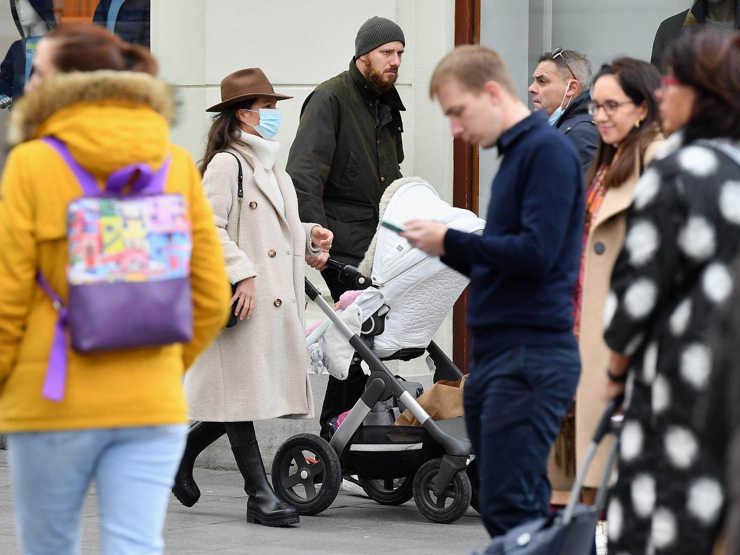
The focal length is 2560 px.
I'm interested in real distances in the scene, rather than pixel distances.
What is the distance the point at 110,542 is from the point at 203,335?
72 centimetres

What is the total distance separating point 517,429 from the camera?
686 centimetres

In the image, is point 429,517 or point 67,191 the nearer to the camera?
point 67,191

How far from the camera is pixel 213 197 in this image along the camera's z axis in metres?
11.6

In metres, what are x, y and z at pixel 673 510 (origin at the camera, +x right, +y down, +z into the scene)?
(0.66, 0.50, 5.54)

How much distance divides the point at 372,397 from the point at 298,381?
0.42 metres

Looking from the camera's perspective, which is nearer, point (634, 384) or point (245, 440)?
point (634, 384)

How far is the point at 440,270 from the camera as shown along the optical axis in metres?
12.0

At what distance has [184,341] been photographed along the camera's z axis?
19.5ft

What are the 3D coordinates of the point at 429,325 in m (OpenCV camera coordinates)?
(0.29, 0.23, 12.30)

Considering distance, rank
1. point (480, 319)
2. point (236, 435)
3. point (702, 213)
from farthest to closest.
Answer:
point (236, 435) → point (480, 319) → point (702, 213)

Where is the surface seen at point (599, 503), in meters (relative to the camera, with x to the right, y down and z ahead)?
(0.55, 0.54, 6.19)

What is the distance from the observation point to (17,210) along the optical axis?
5.66 m

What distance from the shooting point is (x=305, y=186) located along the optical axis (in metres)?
13.7

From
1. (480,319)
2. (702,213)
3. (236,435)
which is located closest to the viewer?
(702,213)

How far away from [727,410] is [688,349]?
2.39 metres

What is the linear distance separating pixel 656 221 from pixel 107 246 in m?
1.22

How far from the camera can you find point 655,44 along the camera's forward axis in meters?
15.5

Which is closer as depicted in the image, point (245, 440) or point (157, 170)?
point (157, 170)

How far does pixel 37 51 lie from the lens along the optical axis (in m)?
6.24

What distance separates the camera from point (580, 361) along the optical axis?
7133mm

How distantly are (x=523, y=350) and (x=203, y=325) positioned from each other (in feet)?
3.30

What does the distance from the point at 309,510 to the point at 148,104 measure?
20.9ft
